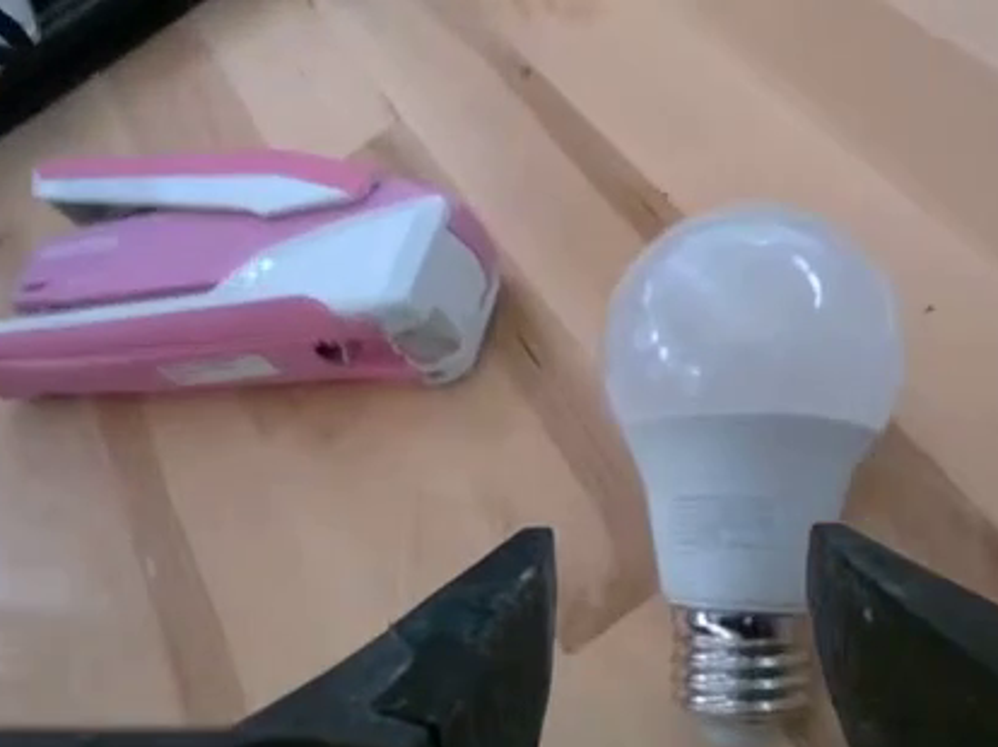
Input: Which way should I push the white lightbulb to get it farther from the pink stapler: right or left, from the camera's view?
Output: right
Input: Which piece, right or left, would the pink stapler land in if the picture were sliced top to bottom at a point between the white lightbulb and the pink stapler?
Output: left
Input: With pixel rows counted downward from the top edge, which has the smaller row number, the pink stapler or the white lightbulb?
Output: the pink stapler
